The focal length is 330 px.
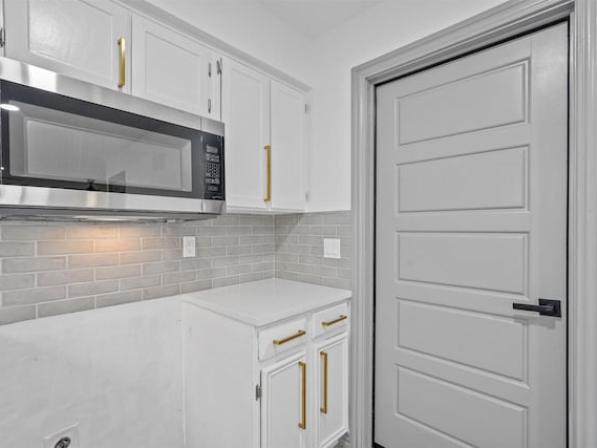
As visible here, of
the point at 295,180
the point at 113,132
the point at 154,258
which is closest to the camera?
the point at 113,132

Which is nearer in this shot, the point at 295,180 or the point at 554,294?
the point at 554,294

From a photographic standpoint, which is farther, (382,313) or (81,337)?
(382,313)

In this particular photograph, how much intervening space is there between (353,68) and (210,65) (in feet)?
2.73

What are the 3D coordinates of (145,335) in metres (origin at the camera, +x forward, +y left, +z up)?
(1.56, 0.73, -0.53)

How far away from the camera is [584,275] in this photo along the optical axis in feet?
4.10

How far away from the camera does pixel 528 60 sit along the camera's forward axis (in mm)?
1441

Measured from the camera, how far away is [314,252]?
2116 millimetres

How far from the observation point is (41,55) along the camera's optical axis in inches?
41.6

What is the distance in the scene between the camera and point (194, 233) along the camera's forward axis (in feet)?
6.03

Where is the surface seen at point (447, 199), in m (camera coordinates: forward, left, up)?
(1.65, -0.73, 0.12)

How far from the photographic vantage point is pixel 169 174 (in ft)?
4.34

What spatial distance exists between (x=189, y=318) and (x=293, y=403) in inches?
25.7

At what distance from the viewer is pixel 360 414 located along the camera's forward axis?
1.89 m

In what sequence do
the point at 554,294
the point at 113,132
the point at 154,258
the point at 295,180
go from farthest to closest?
the point at 295,180 > the point at 154,258 > the point at 554,294 > the point at 113,132

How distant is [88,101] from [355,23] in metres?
1.51

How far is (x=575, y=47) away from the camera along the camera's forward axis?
1.28 m

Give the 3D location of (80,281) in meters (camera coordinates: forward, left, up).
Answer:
(1.41, 0.94, -0.25)

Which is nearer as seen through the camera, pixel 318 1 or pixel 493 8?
pixel 493 8

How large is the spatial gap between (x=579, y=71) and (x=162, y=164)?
162 centimetres

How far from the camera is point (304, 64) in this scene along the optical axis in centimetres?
209

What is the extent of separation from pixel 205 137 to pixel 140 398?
1.24m

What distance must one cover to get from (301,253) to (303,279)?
17cm
